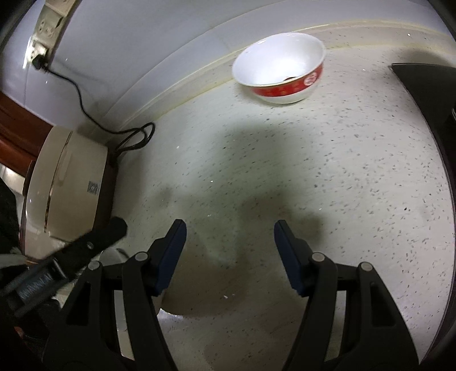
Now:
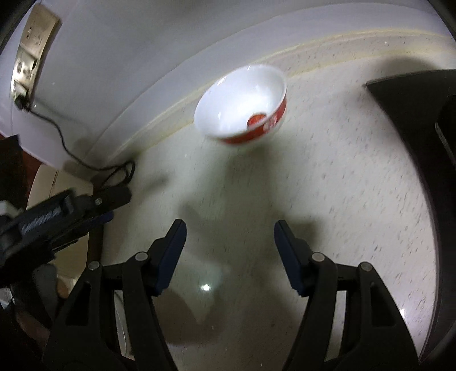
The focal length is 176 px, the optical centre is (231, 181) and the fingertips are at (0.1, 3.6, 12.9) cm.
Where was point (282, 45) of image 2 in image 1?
[316, 21]
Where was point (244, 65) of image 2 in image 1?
[283, 32]
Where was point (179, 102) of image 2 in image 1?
[211, 64]
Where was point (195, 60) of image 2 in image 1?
[233, 24]
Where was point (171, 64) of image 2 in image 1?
[207, 26]
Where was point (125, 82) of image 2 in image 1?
[157, 40]
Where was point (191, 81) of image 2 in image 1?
[225, 44]
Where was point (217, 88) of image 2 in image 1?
[256, 48]
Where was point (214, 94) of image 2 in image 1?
[253, 52]
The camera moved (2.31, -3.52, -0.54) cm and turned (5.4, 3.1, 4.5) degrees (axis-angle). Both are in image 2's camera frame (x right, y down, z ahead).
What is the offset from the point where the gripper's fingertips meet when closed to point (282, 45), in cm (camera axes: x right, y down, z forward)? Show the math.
Match in image 1: (316, 21)
Lens distortion: too large to triangulate
Depth: about 17.8 cm
Right of the camera: about 6.9 cm
Down from the camera: about -18.5 cm
Offset = (right, down, depth) - fingertips = (6.9, -18.5, 17.8) - (0.1, 3.6, 12.9) = (6.8, -22.1, 4.9) cm
Between the fingers? no
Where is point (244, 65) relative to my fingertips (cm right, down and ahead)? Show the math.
Match in image 1: (283, 32)
Lens distortion: too large to triangulate
Depth: about 20.8 cm
Right of the camera: about 1.9 cm
Down from the camera: about -16.3 cm
Offset = (right, down, depth) - fingertips = (1.9, -16.3, 20.8) - (0.1, 3.6, 12.9) = (1.8, -19.9, 7.9) cm
Between the fingers? no
